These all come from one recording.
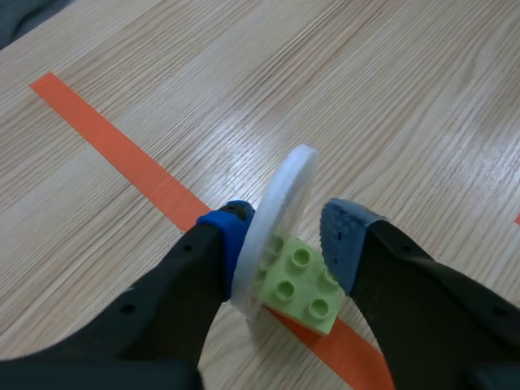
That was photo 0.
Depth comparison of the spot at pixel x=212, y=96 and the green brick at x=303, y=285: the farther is the spot at pixel x=212, y=96.
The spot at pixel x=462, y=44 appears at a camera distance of 22 cm.
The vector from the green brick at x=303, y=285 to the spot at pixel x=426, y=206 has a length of 8 cm.
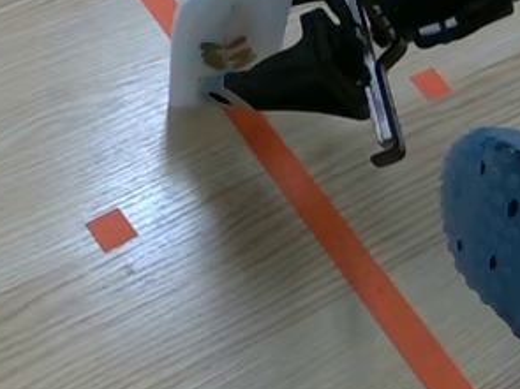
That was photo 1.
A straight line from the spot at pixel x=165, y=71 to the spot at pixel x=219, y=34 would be 7 cm long.
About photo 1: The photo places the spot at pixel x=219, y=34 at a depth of 35 cm.
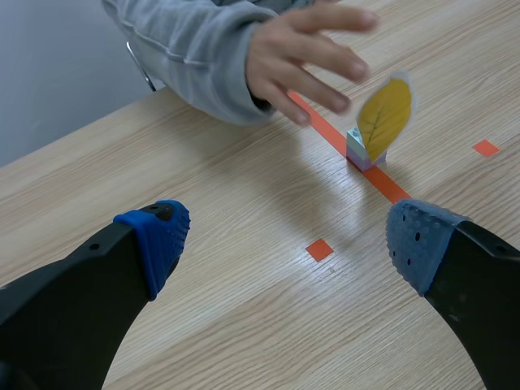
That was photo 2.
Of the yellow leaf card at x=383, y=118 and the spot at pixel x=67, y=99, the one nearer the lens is the yellow leaf card at x=383, y=118.
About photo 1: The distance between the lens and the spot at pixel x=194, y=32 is 35 cm.
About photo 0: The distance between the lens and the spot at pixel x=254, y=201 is 18 cm.
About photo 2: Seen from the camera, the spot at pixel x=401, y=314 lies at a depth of 27 cm.
